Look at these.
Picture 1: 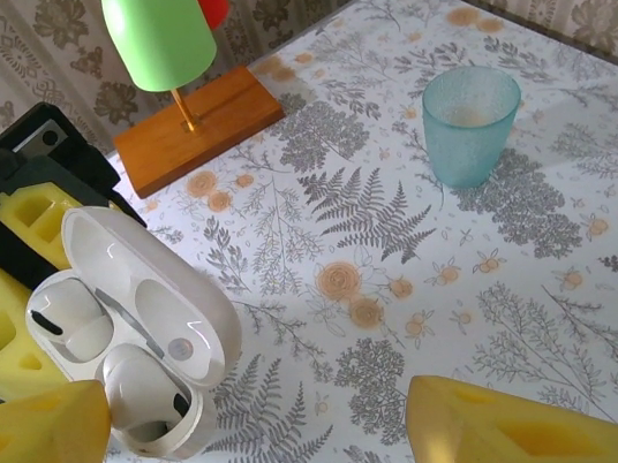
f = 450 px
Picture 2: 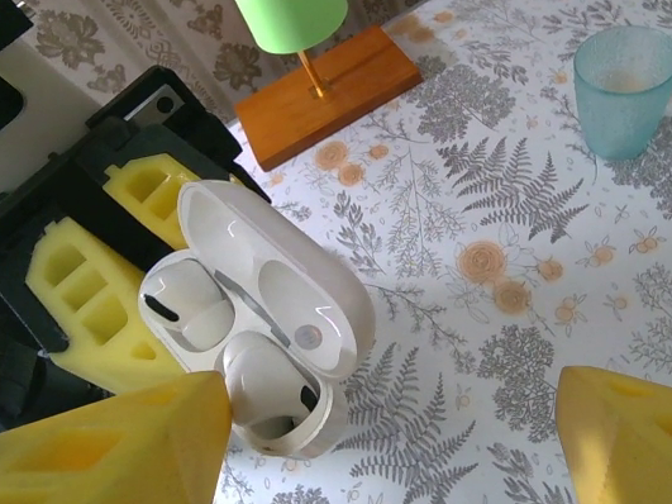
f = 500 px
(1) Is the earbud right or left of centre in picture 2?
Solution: left
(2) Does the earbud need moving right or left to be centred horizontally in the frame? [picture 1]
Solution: right
